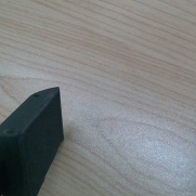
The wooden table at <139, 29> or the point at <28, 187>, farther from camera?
wooden table at <139, 29>
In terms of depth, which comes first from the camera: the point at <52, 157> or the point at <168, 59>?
point at <52, 157>
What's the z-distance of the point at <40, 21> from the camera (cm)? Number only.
14.5
